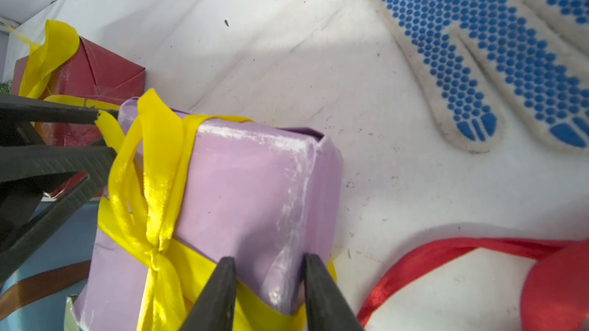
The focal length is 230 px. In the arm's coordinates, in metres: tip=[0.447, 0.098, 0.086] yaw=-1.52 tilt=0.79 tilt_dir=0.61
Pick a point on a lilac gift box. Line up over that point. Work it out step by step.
Lilac gift box: pixel (245, 185)
Spot straight below the gripper: (268, 268)
Offset right in the picture ~ -0.007 m
Offset up in the picture ~ 0.031 m
Picture right, in the arm's axes = (cos(yaw), sin(yaw)) = (cos(-1.52), sin(-1.52)) = (0.051, -0.999)
Picture up, in the arm's axes = (-sin(yaw), cos(yaw)) = (0.999, 0.051)
Move = offset right * picture right + offset up * picture up = -0.007 * (0.051, -0.999) + 0.031 * (0.999, 0.051) = (0.031, 0.009) m
New position = tip + move = (0.447, 0.098) + (0.031, 0.009) = (0.478, 0.107) m
Length of the move = sqrt(0.031**2 + 0.009**2) = 0.032 m
Lined up already (within 0.02 m)? 0.032 >= 0.02, so no
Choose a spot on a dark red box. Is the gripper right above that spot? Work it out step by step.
Dark red box: pixel (102, 78)
Spot straight below the gripper: (268, 268)
Offset right in the picture ~ -0.190 m
Offset up in the picture ~ 0.123 m
Picture right, in the arm's axes = (cos(yaw), sin(yaw)) = (cos(-1.52), sin(-1.52)) = (0.051, -0.999)
Picture up, in the arm's axes = (-sin(yaw), cos(yaw)) = (0.999, 0.051)
Move = offset right * picture right + offset up * picture up = -0.190 * (0.051, -0.999) + 0.123 * (0.999, 0.051) = (0.113, 0.196) m
New position = tip + move = (0.447, 0.098) + (0.113, 0.196) = (0.560, 0.294) m
Length of the move = sqrt(0.113**2 + 0.196**2) = 0.226 m
Lined up (within 0.02 m)? 0.226 >= 0.02, so no
